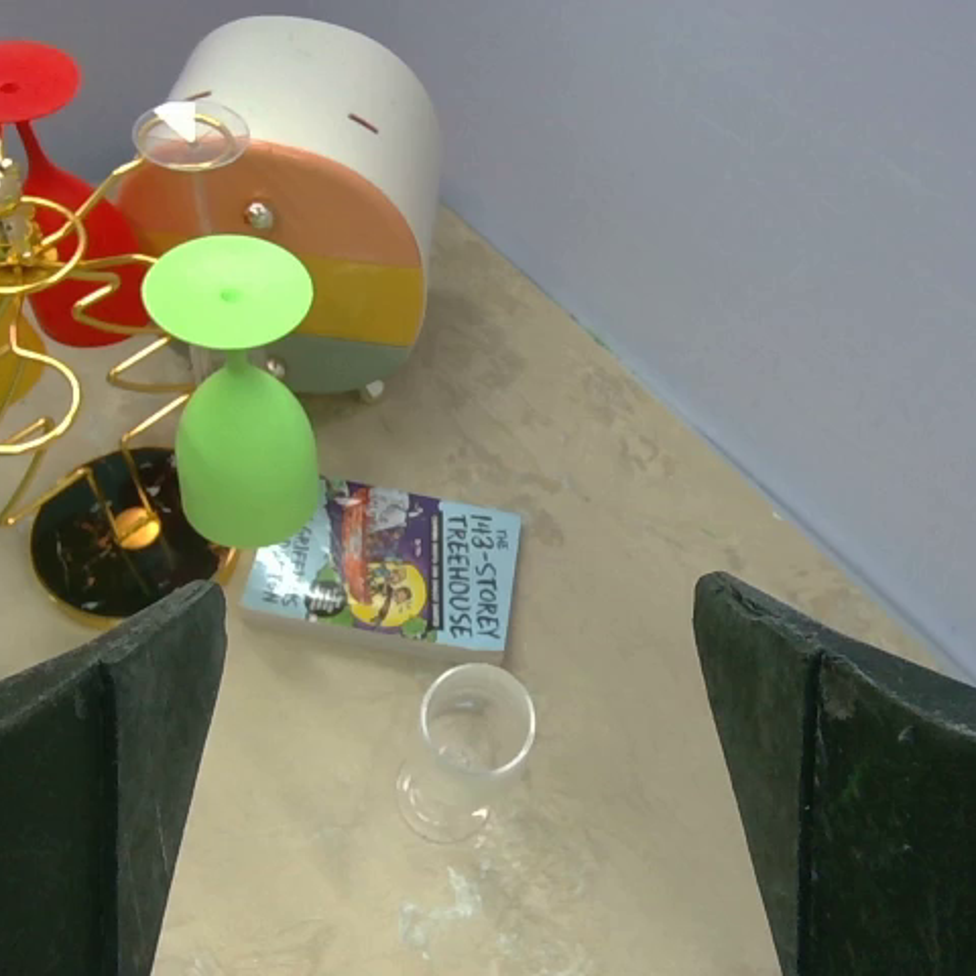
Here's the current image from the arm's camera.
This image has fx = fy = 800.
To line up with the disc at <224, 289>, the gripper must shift left.
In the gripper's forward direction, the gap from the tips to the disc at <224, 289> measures 9 in.
